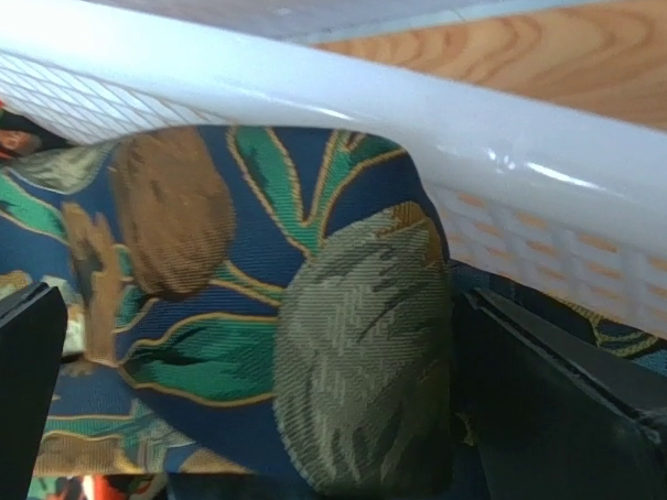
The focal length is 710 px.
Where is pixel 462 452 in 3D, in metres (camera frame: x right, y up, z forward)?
(0.023, -0.038, 0.137)

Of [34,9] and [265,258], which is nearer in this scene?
[265,258]

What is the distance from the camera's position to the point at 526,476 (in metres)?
0.112

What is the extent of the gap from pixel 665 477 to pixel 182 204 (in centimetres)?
9.1

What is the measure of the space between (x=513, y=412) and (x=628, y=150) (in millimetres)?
45

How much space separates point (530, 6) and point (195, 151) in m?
0.149

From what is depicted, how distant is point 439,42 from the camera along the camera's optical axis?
0.247 m

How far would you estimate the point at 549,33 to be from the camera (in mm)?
231

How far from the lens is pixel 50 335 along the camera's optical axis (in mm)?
136

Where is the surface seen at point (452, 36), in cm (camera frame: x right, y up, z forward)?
(4.0, 7.3, 24.6)

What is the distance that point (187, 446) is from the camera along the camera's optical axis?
13.0cm

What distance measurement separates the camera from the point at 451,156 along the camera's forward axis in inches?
5.04

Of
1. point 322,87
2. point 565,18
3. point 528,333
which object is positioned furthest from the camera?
point 565,18

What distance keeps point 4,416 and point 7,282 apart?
0.045m

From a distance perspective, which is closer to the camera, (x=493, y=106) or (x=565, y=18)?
(x=493, y=106)

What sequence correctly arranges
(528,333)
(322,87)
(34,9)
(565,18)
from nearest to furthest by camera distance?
1. (528,333)
2. (322,87)
3. (34,9)
4. (565,18)

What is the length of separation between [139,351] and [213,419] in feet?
0.065

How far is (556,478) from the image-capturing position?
0.101 m

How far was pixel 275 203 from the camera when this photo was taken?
129 millimetres

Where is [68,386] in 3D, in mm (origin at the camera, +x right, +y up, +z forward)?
(-54, -28, 140)

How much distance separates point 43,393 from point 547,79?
0.575ft

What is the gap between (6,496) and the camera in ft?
0.377
